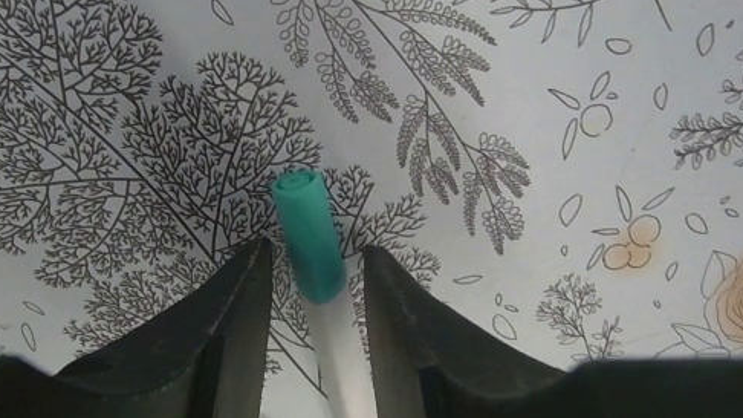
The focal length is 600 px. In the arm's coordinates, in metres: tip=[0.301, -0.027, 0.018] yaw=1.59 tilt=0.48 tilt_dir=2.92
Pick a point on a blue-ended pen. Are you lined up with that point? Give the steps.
Blue-ended pen: at (300, 196)
Spot straight below the gripper: (315, 258)
Error right in the image ~ -0.004 m
Error up in the image ~ 0.019 m
Image right, in the arm's axes = (cos(yaw), sin(yaw)) = (cos(1.59), sin(1.59)) = (-0.019, 1.000)
Image up, in the arm's axes = (-sin(yaw), cos(yaw)) = (-1.000, -0.019)
Move = error right * image right + error up * image up = -0.004 * (-0.019, 1.000) + 0.019 * (-1.000, -0.019) = (-0.019, -0.004) m
New position = tip + move = (0.301, -0.027) + (-0.019, -0.004) = (0.282, -0.031) m
Length of the move = sqrt((-0.019)**2 + (-0.004)**2) = 0.019 m
Lined up (within 0.02 m)? 0.019 < 0.02, so yes
